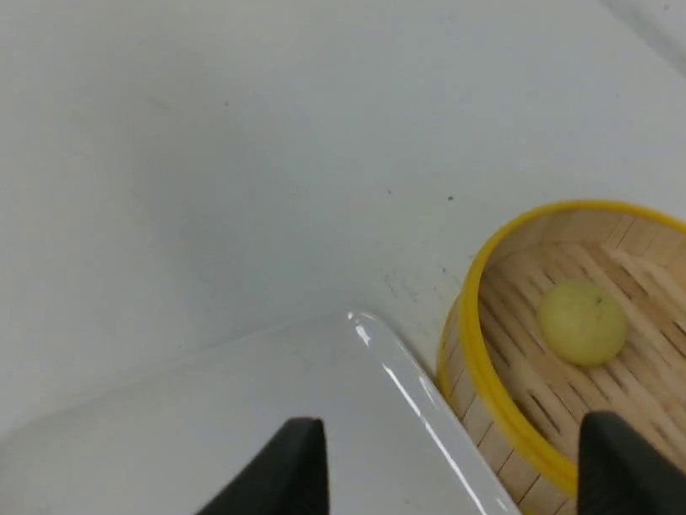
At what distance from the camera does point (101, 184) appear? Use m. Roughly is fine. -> 0.53m
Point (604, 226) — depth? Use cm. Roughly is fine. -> 51cm
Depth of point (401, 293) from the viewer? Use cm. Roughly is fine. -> 51cm
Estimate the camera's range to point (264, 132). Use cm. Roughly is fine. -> 59cm
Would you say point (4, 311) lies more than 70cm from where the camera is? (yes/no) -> no
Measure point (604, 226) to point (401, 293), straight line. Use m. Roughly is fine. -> 0.15m
